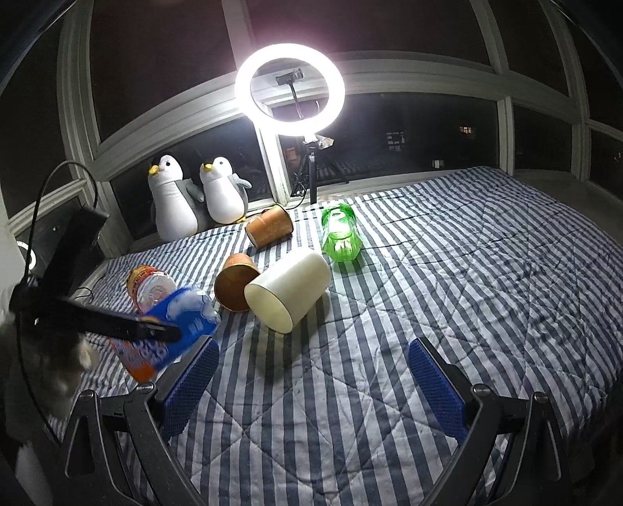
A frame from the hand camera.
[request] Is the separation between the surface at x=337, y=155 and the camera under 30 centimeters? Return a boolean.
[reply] False
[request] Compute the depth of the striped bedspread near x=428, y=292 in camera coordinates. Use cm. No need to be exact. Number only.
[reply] 29
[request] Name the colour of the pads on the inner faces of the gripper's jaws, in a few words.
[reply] Dark blue
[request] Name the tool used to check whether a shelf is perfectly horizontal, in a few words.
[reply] A spirit level
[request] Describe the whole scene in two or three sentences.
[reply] A gripper with two open jaws faces a bed covered in a striped, quilted spread, with several cups and other containers lying on it. Two penguin figures and a lit ring light on a stand are at the far side, in front of large windows. It is dark outside.
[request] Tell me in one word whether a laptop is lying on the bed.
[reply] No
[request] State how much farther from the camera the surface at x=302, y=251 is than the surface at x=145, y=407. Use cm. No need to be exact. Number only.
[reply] 26
